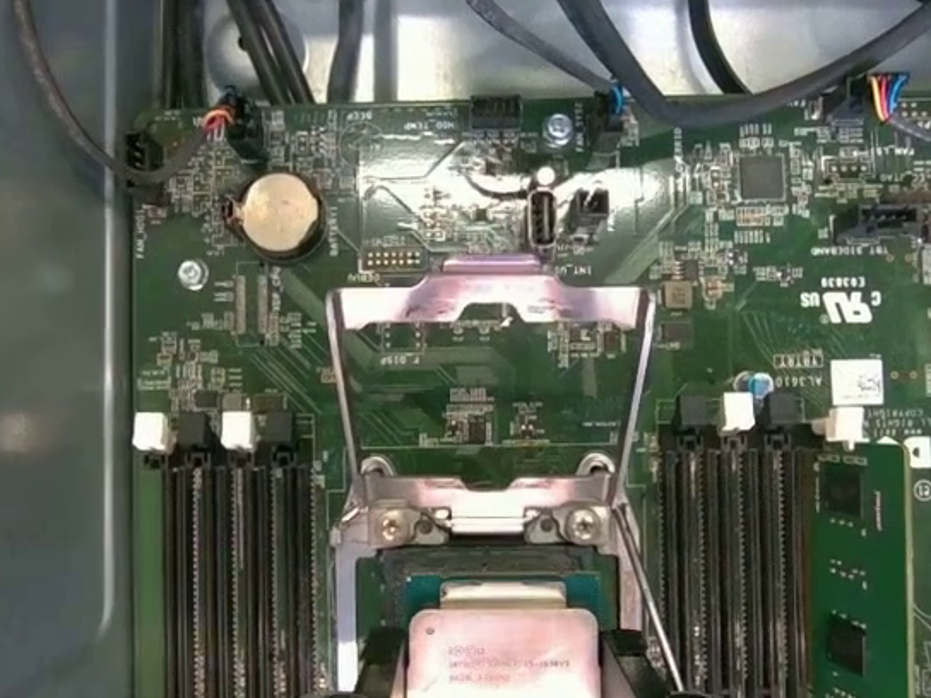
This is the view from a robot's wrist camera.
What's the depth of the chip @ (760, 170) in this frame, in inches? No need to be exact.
7 in.
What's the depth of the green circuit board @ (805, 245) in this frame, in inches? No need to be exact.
7 in.
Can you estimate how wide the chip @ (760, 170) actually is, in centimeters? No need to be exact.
1 cm.
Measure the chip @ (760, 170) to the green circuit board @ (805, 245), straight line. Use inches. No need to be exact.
1 in.
